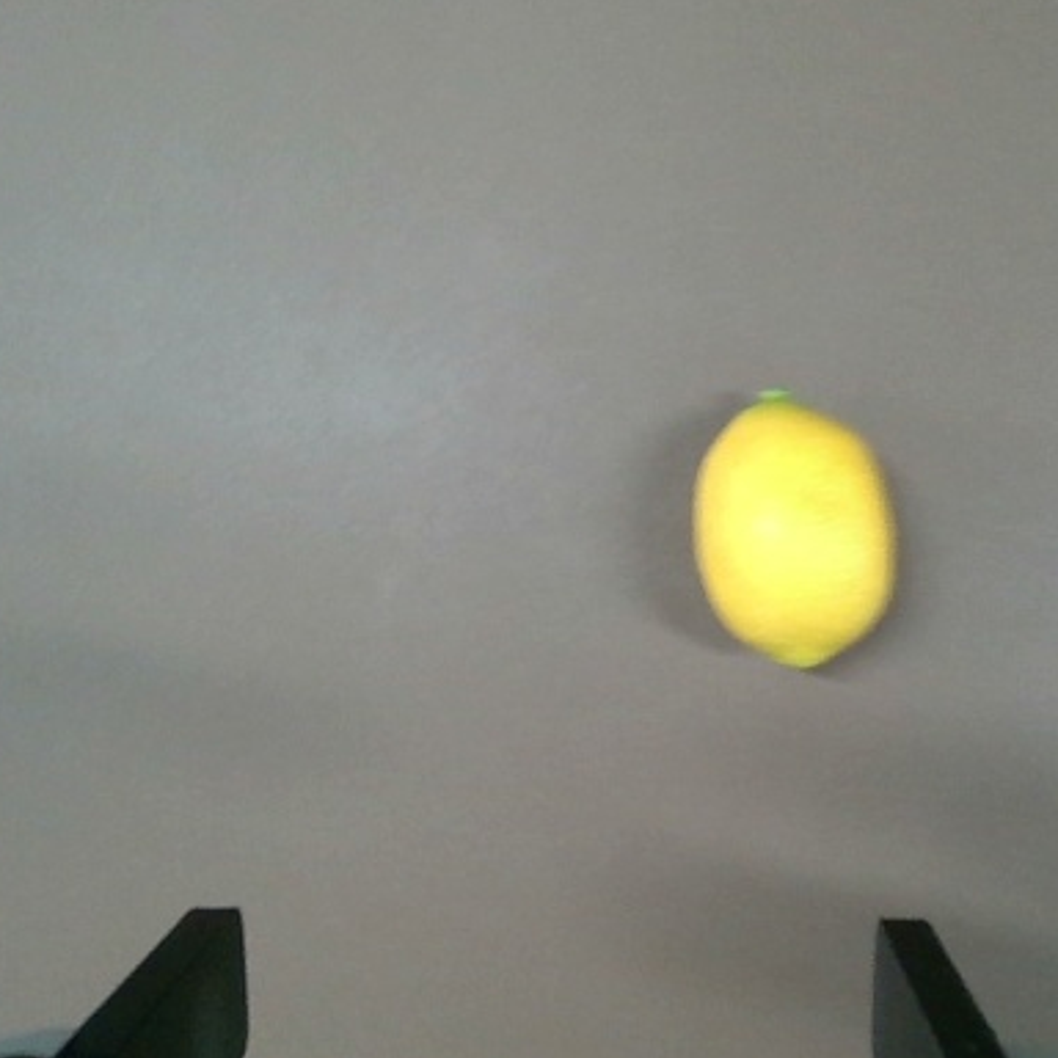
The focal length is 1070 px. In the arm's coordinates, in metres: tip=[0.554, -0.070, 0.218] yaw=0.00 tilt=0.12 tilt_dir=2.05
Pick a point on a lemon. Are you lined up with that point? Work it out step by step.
Lemon: at (794, 524)
Spot straight below the gripper: (635, 748)
Gap right in the image ≈ 0.053 m
Gap up in the image ≈ 0.076 m
Image right, in the arm's axes = (cos(yaw), sin(yaw)) = (cos(0.00), sin(0.00)) = (1.000, 0.000)
Image up, in the arm's axes = (-sin(yaw), cos(yaw)) = (0.000, 1.000)
Move = gap right × image right + gap up × image up = 0.053 × (1.000, 0.000) + 0.076 × (0.000, 1.000) = (0.053, 0.076) m
New position = tip + move = (0.554, -0.070) + (0.053, 0.076) = (0.607, 0.006) m
Distance to move = √(0.053² + 0.076²) = 0.093 m
Lined up (within 0.02 m)? 0.093 ≥ 0.02, so no
